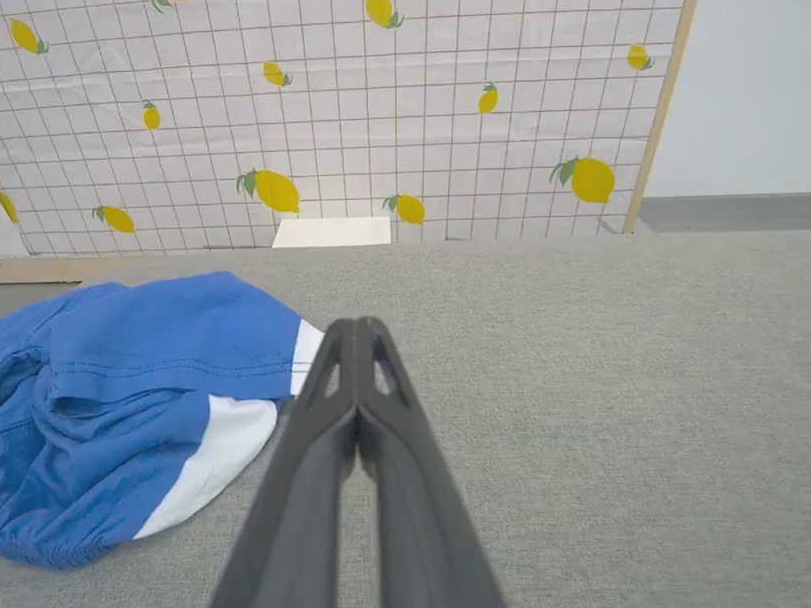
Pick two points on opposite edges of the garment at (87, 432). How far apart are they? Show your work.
Physical span: about 17.4 cm
Edges: (9, 559), (185, 277)
Span in the image = sqrt((185 - 9)^2 + (559 - 277)^2) = 332 px
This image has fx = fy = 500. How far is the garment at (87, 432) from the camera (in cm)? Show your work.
Distance = focal length * physical span / span in the image = 500 * 17.4 / 332 = 26.2 cm
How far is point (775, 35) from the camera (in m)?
0.896
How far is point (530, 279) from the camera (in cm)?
39.0
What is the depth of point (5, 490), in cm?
25.3
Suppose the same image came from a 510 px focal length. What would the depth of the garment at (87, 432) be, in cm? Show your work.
Distance = focal length * physical span / span in the image = 510 * 17.4 / 332 = 26.7 cm
